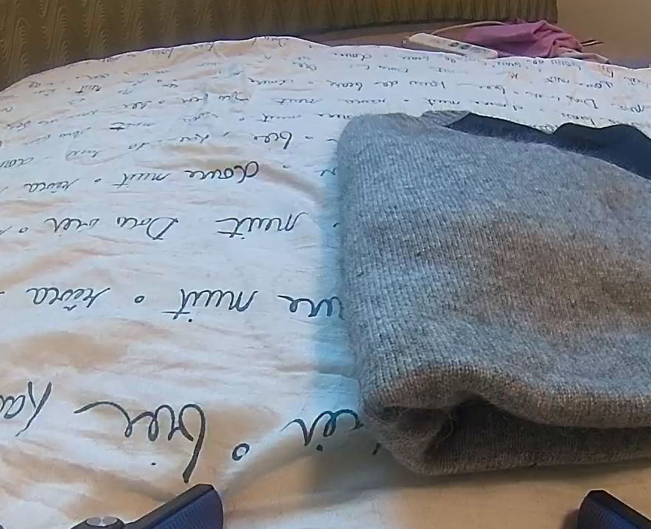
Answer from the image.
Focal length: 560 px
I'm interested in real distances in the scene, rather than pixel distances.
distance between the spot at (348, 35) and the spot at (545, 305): 1.187 m
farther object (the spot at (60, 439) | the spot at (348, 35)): the spot at (348, 35)
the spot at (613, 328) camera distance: 0.154 m
